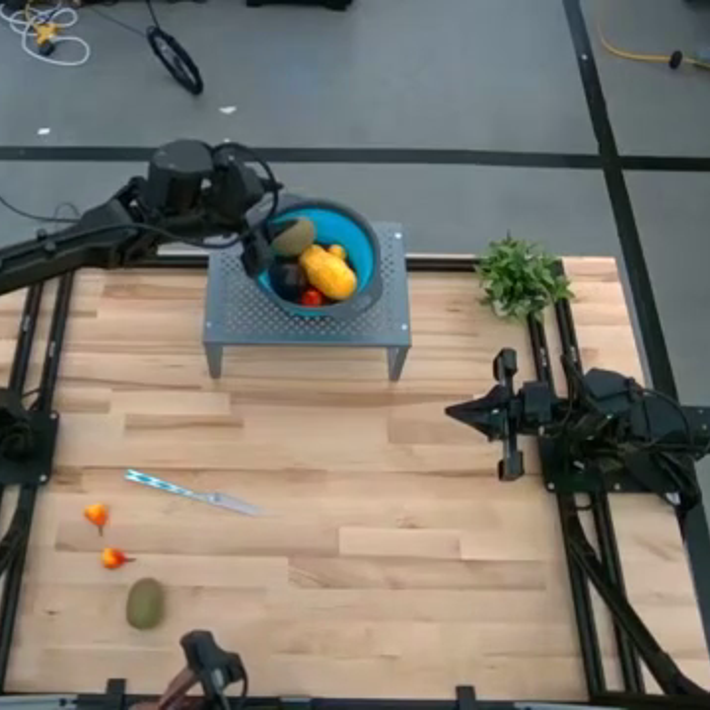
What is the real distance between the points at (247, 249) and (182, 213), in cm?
9.7
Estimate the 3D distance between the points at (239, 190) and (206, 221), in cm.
6.3
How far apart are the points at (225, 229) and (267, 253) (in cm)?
6.6
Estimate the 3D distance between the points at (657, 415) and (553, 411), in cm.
14.2
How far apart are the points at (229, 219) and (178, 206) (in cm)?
7.9
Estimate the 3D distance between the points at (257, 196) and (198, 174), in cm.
8.7
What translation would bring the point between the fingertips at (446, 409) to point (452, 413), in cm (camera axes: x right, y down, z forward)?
0.6, 0.5, -0.8
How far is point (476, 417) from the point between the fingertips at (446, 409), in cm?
4.1
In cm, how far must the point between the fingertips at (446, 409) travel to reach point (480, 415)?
4.6
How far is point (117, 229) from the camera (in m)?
0.743
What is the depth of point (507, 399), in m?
0.866
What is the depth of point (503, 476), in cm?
84.3
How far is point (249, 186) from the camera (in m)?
0.778
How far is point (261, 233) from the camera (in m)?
0.839
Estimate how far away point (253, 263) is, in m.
0.825
